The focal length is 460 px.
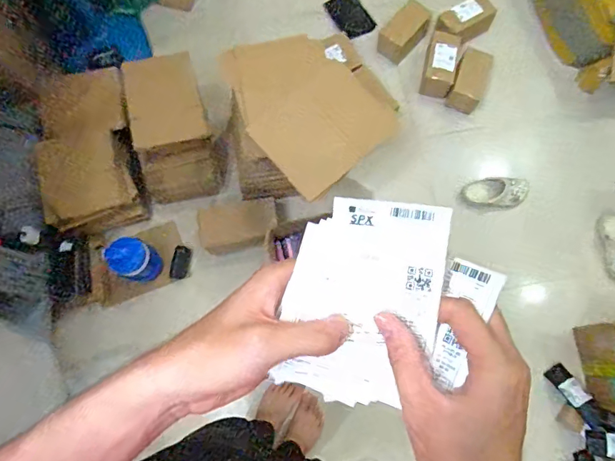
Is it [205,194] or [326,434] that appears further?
[205,194]

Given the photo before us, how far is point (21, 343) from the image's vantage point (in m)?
1.409

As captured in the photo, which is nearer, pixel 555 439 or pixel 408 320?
pixel 408 320

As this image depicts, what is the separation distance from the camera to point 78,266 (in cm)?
146.8

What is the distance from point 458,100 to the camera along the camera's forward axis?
1653 mm

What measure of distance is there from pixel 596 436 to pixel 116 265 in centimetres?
149.0

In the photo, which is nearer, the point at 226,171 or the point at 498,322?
the point at 498,322

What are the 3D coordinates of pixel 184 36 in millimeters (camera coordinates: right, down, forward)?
(-502, -796, 1915)

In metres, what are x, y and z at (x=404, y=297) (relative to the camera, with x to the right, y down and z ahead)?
(0.066, 0.046, 0.306)

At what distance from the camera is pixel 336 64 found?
55.30 inches

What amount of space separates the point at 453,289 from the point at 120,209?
1.367m

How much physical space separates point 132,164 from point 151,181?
0.077m

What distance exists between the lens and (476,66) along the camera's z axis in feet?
5.225

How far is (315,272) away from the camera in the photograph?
30.3cm

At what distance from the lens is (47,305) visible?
4.743ft

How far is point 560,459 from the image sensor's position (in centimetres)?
136.5

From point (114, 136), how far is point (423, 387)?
139.4 cm

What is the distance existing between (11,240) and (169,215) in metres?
0.436

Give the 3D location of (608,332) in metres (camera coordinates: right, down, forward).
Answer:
(0.884, 0.299, 1.301)

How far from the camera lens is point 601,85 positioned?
5.433ft

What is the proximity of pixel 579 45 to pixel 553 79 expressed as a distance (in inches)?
5.83

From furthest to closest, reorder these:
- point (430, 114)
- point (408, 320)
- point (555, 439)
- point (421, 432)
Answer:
1. point (430, 114)
2. point (555, 439)
3. point (408, 320)
4. point (421, 432)

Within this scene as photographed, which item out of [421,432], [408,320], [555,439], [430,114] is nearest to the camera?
[421,432]
